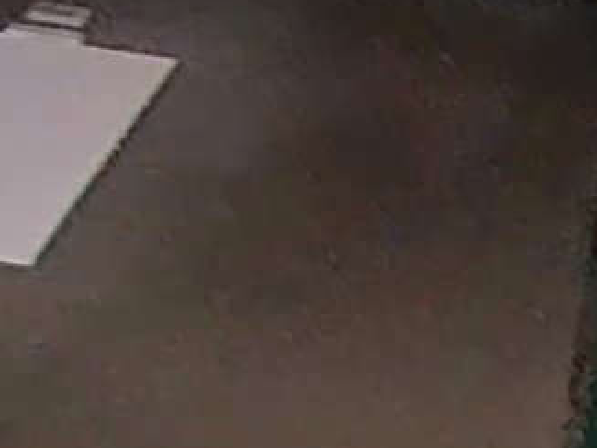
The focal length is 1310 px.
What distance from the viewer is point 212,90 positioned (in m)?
1.062

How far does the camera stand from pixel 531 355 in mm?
948

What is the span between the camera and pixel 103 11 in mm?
1139

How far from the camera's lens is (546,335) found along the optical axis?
952 mm

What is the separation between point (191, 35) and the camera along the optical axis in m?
1.058

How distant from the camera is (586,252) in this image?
98.0 centimetres
